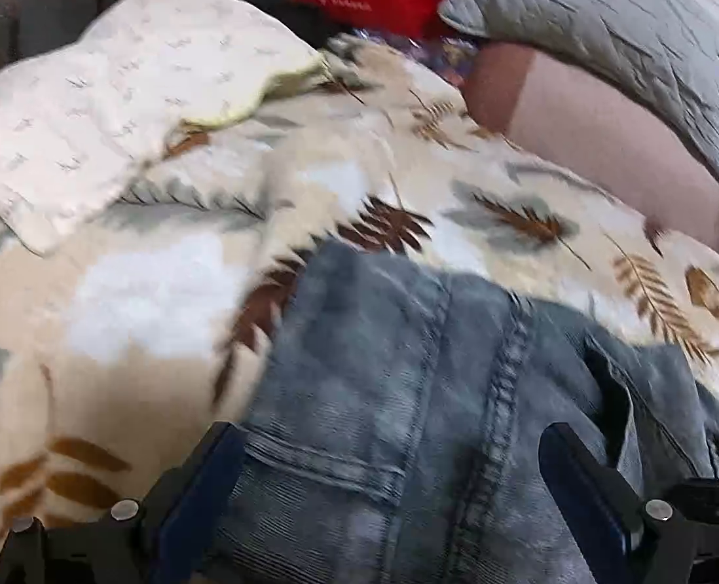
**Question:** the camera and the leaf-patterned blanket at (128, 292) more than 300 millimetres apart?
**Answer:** no

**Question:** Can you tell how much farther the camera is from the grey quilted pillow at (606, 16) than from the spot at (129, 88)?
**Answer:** 133 millimetres

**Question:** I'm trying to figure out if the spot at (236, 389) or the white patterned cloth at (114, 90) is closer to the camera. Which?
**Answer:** the spot at (236, 389)

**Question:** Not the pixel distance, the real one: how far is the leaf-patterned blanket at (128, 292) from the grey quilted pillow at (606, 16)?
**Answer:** 700 millimetres

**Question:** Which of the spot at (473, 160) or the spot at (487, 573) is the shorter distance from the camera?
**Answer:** the spot at (487, 573)

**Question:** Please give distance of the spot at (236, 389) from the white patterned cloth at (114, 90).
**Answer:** 306 millimetres

